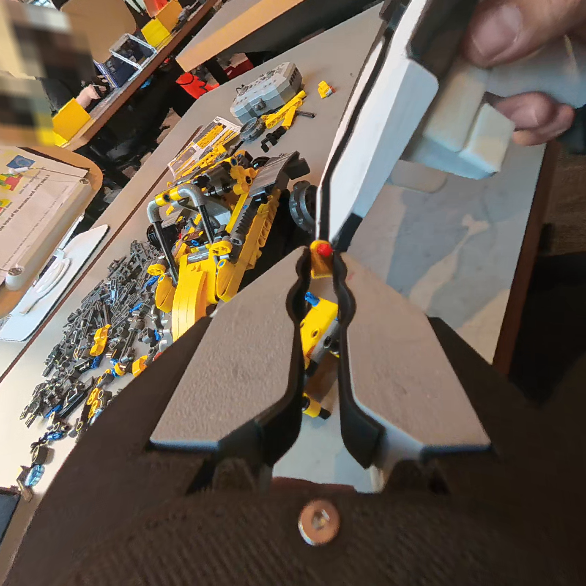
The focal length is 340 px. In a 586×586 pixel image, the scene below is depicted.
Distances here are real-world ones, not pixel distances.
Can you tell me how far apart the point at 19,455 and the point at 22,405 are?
80 mm

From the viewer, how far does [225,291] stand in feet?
0.695

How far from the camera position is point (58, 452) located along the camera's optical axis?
1.049 feet

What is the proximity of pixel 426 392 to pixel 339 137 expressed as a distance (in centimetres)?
12.3

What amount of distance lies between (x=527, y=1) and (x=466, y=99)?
0.100 ft

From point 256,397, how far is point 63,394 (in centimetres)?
36.6

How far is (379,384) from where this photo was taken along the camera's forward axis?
0.246ft

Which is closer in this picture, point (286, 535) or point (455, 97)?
point (286, 535)

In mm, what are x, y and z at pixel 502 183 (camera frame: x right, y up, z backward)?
(123, 64, -187)

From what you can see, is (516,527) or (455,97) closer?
(516,527)

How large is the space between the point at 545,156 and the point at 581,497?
19.6 cm

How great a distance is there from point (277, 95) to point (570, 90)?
0.371 m

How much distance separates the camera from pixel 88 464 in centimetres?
6.5

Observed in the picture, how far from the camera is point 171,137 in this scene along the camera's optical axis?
753 millimetres

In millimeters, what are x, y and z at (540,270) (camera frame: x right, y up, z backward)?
(194, 18, -250)

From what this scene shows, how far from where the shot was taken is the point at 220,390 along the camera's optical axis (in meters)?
0.076

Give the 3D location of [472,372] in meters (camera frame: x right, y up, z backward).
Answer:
(0.042, -0.018, -0.076)

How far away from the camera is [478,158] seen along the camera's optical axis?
0.120 m

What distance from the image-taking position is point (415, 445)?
6.3 cm

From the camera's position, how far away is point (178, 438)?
68mm
